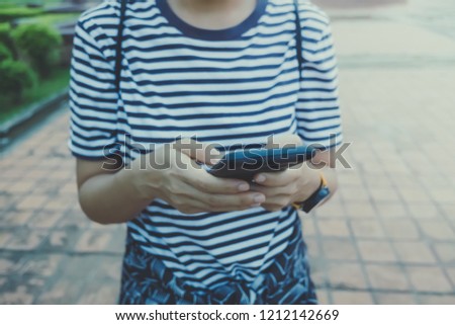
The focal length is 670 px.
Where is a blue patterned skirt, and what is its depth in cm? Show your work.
Position in the image: (233, 293)
Opposite edges: (121, 282), (309, 278)
Size in the image = √((309 − 121)² + (282 − 278)²) = 188 px
Actual size ≈ 30.3 cm
Depth = focal length × actual size ÷ size in the image = 670 × 30.3 ÷ 188 = 108.0 cm
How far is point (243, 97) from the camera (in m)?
1.02
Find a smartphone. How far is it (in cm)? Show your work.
Position in the image: (260, 161)
Opposite edges: (207, 170), (315, 151)
Size in the image = √((315 − 207)² + (170 − 151)²) = 110 px
Actual size ≈ 14.7 cm
Depth = focal length × actual size ÷ size in the image = 670 × 14.7 ÷ 110 = 89.5 cm
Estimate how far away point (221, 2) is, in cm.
101.2
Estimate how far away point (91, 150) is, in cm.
103.1
